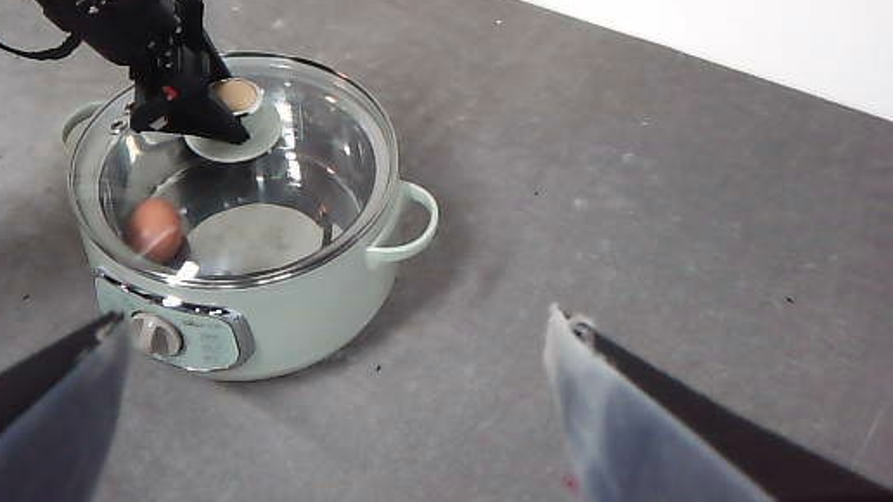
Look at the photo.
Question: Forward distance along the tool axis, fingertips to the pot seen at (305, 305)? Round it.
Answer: 13 in

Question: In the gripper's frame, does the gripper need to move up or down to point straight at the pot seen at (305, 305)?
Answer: down

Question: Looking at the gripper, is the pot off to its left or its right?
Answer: left

